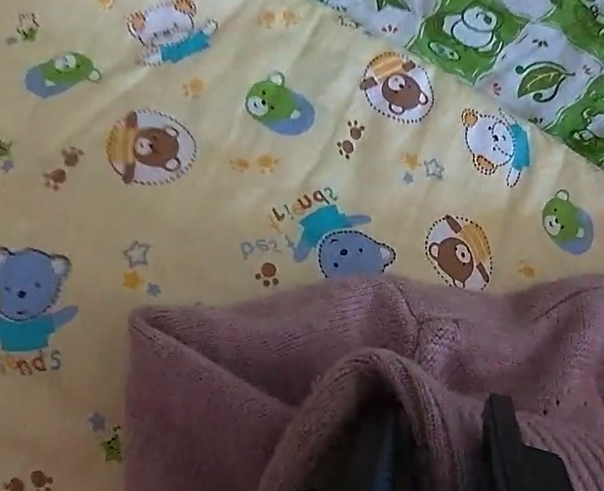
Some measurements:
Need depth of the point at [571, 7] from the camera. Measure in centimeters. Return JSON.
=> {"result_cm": 18.8}
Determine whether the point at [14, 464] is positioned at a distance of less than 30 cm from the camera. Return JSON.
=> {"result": true}
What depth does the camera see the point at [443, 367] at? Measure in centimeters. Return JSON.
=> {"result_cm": 15.7}
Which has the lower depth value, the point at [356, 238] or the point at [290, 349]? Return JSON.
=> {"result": "point at [290, 349]"}
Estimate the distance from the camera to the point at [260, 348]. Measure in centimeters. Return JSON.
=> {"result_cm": 14.4}
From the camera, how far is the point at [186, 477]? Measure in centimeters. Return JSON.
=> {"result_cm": 12.6}
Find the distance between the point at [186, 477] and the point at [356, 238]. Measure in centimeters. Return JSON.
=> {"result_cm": 10.6}
